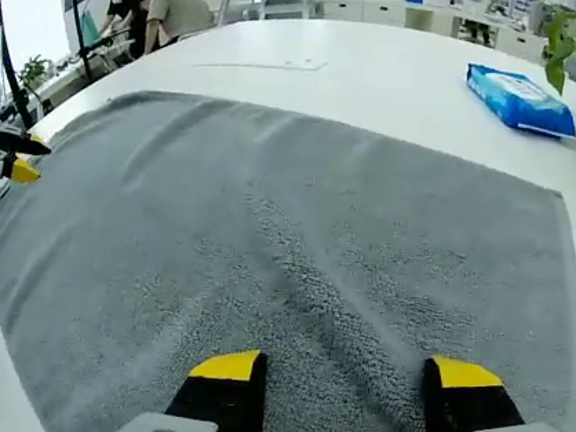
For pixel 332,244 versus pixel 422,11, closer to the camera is pixel 332,244.
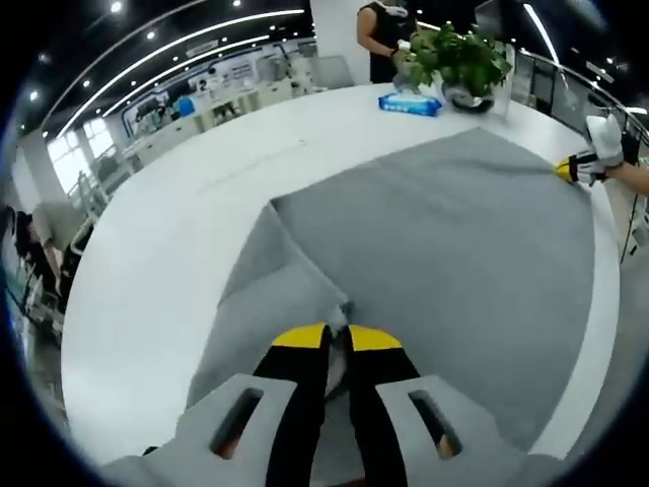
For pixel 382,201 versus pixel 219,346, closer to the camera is pixel 219,346.
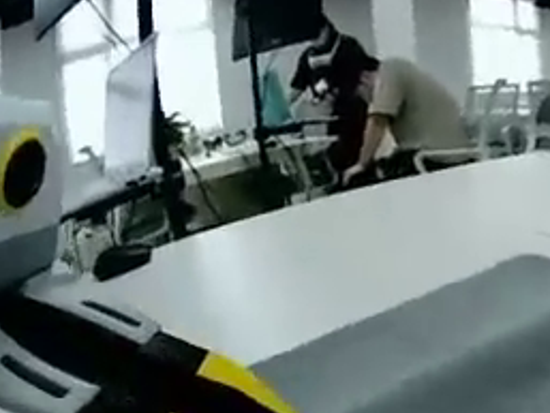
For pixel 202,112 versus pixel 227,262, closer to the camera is pixel 227,262.
